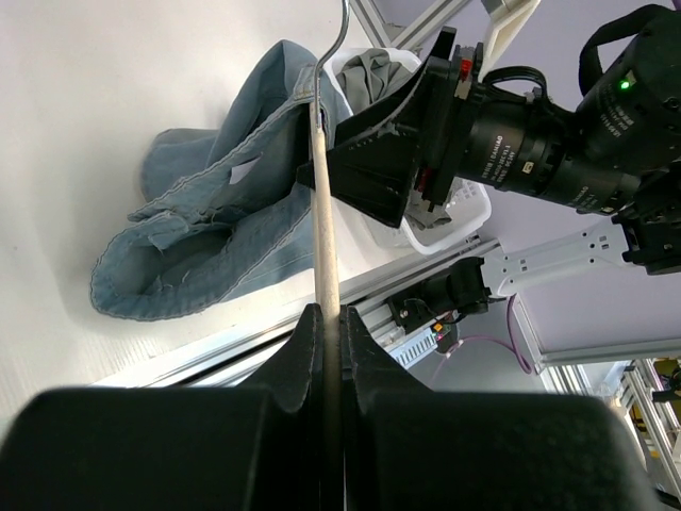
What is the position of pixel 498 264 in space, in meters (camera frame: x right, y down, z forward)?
(0.235, 0.008, 0.621)

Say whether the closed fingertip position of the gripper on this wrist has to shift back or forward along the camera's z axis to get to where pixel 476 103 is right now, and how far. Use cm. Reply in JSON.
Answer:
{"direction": "forward", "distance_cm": 7.5}

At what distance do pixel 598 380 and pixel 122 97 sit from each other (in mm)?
1210

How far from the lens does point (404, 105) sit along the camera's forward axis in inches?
9.08

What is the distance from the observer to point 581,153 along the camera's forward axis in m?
0.239

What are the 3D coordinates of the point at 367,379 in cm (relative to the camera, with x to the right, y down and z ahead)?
(0.5, 2.4, 8.2)

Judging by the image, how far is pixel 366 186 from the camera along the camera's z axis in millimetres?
274

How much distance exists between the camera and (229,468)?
30mm

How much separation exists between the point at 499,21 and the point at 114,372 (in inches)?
17.95

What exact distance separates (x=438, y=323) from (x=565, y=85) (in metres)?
0.493

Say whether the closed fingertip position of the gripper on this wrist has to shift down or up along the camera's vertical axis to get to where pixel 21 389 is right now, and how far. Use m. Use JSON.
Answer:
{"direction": "down", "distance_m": 0.101}

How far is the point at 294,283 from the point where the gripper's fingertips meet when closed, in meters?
0.452

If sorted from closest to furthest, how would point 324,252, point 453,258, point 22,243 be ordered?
point 324,252, point 22,243, point 453,258

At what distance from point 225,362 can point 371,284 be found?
0.279m

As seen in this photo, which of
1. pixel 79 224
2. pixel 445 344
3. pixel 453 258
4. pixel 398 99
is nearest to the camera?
pixel 398 99

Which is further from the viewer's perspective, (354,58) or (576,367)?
(576,367)

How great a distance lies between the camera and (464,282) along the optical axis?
2.145 ft

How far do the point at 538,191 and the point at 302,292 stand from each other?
15.63 inches

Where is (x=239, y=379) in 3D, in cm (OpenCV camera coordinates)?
(-12.5, 14.6, 50.5)

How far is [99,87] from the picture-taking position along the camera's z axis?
0.506 meters

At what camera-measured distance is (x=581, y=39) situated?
71.2 cm

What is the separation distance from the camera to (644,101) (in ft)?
0.617

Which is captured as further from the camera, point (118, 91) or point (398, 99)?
point (118, 91)

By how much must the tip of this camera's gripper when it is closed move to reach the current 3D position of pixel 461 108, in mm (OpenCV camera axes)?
(67, -102, 77)

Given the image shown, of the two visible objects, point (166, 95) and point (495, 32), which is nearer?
point (495, 32)

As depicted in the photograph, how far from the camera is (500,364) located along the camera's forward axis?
2.756 ft

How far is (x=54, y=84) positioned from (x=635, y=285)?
3.200 ft
